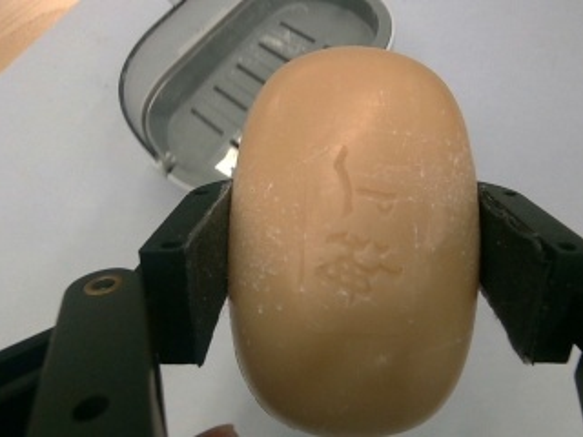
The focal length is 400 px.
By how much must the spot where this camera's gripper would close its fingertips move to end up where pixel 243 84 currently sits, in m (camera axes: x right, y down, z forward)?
(-0.038, -0.062, 0.094)

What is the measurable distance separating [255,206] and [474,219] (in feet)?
0.160

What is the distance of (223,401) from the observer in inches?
7.85

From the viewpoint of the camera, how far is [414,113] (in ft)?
0.267

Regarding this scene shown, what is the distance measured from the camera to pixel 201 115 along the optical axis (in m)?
0.196

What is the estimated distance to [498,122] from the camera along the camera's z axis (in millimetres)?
214

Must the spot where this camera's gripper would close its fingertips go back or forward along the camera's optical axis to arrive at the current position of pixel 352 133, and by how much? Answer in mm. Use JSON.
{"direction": "back", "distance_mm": 28}

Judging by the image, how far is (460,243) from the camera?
0.081m

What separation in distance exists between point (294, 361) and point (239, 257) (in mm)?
24

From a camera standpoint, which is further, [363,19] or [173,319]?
[363,19]

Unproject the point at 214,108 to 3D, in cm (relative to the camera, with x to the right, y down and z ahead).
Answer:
(-3.7, -5.4, 19.7)

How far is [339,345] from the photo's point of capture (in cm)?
7.5

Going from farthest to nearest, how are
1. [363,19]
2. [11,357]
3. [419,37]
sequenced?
[419,37]
[363,19]
[11,357]

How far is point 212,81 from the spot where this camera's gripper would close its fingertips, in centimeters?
12.8

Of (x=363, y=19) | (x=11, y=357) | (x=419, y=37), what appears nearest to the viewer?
(x=11, y=357)

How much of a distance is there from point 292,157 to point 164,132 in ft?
0.419

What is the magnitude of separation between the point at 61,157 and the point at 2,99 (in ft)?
0.173

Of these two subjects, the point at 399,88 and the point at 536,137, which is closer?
the point at 399,88

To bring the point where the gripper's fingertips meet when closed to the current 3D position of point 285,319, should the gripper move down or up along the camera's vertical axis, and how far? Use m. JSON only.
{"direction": "down", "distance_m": 0.024}

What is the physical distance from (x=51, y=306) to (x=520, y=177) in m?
0.259

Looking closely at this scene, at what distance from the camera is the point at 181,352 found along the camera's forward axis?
78 mm

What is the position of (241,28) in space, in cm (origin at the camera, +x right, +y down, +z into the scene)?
(-2.5, -9.8, 20.6)

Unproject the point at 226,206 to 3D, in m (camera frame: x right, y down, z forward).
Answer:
(-0.015, -0.003, 0.093)

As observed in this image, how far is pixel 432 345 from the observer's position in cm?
7.7

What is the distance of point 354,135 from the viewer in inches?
3.11
